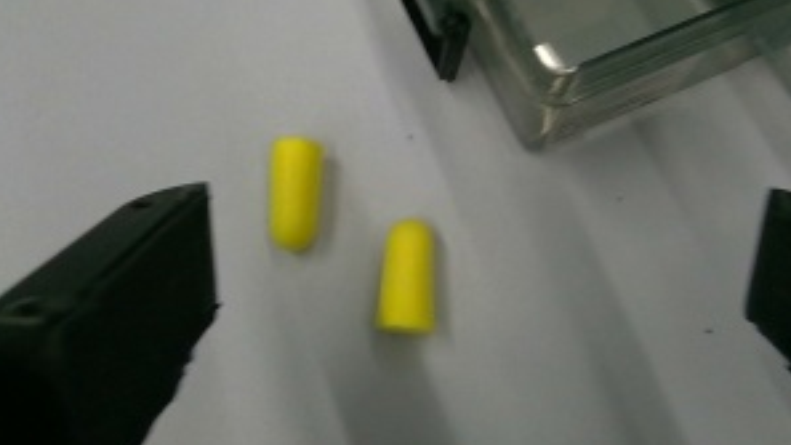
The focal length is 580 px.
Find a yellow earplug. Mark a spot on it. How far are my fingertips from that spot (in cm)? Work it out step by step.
Where the fingertips would meet: pixel (468, 196), depth: about 11.2 cm
Yellow earplug: pixel (296, 155), depth: about 13.1 cm
Ahead = object depth - fingertip depth = 13.1 - 11.2 = 1.9 cm
Right of the fingertips: about -3.7 cm
Down from the fingertips: about -0.8 cm
Distance = sqrt(ahead^2 + right^2 + down^2) = sqrt(1.9^2 + (-3.7)^2 + (-0.8)^2) = 4.2 cm
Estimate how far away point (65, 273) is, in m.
0.063
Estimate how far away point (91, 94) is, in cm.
15.1
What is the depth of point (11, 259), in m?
0.137
